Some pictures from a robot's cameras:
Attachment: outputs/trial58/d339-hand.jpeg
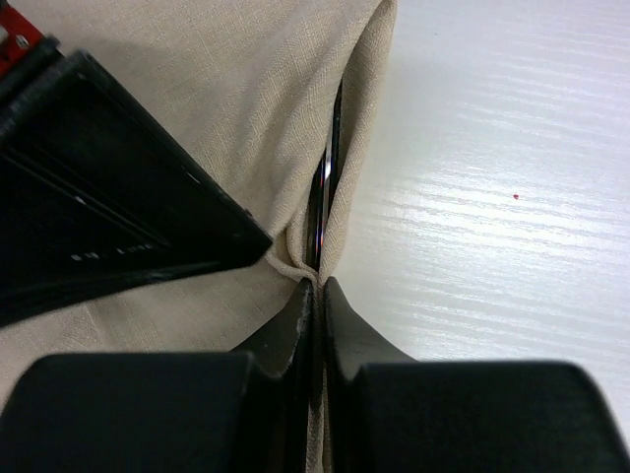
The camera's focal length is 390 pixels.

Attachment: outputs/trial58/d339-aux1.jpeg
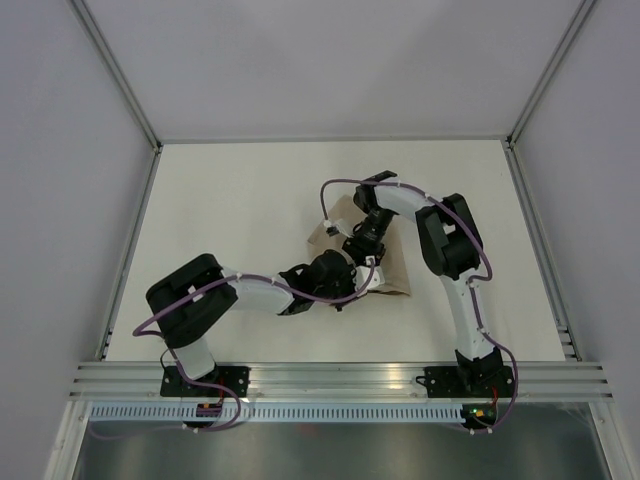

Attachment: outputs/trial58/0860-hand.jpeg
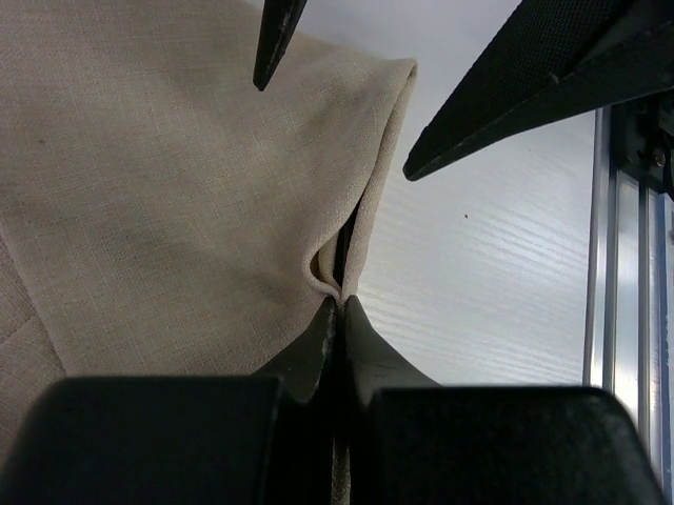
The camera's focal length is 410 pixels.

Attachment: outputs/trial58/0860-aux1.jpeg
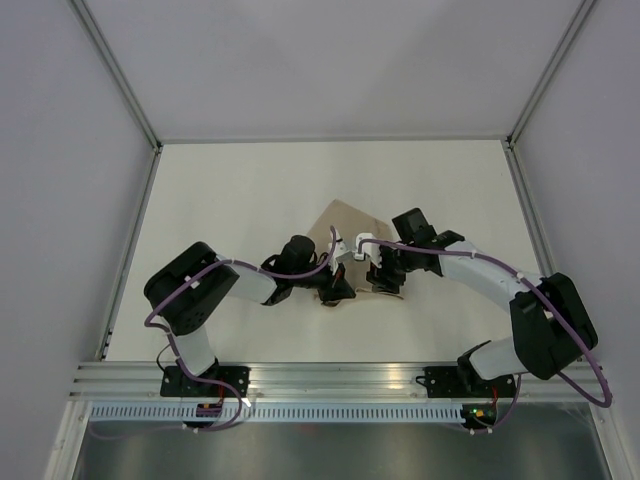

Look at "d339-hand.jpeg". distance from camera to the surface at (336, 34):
161 mm
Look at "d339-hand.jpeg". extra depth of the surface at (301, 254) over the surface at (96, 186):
67 mm
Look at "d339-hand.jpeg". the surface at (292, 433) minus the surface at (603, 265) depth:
-95 mm
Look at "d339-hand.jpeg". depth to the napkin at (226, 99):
168 mm
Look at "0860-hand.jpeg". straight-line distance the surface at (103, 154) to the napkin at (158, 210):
27 mm
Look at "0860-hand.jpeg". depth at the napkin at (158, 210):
145 mm
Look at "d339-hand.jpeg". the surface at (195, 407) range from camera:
32 mm
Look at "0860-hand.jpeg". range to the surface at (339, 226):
160 mm
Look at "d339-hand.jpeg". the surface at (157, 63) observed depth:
177 mm
